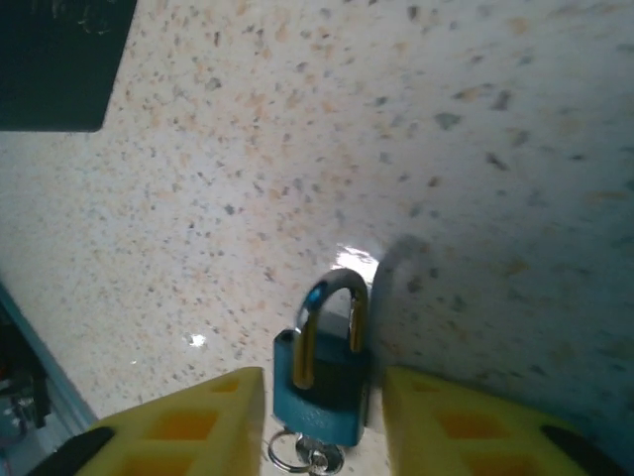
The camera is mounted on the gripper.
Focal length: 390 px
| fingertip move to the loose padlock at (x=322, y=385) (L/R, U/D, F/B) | left: 0.0 cm, up: 0.1 cm, back: 0.1 cm |
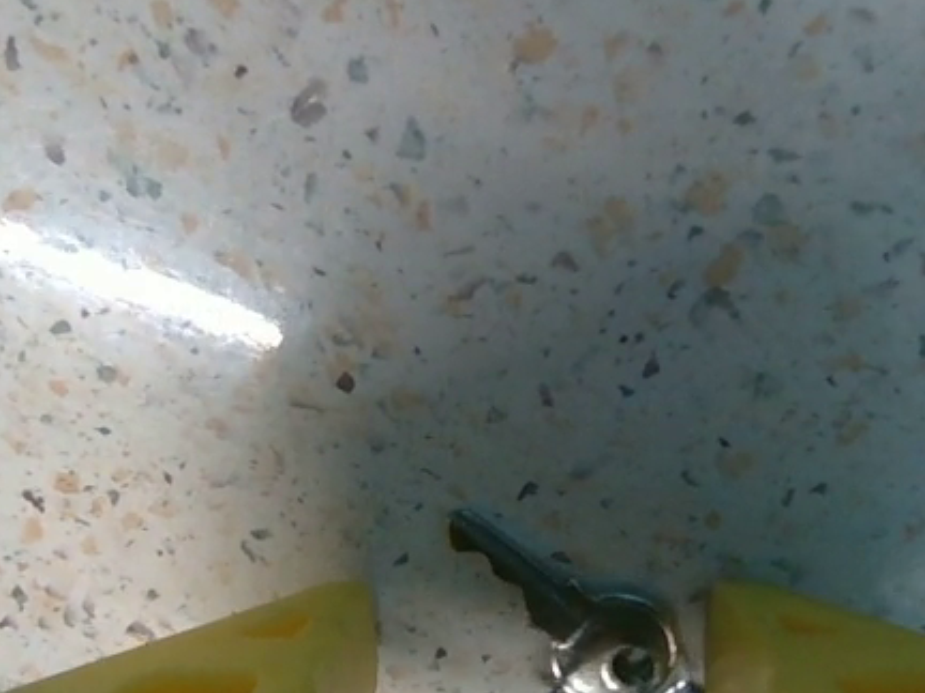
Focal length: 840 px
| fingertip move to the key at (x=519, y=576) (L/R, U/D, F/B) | left: 0.2 cm, up: 0.6 cm, forward: 0.0 cm |
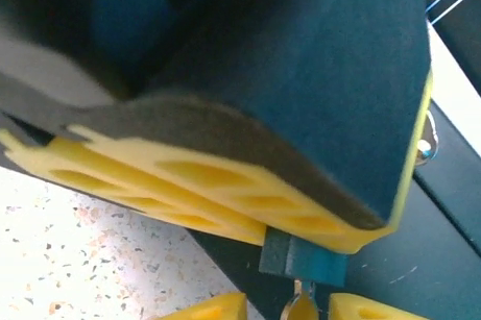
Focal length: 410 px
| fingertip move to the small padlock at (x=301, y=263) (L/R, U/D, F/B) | right: 0.2 cm, up: 2.0 cm, back: 0.6 cm |
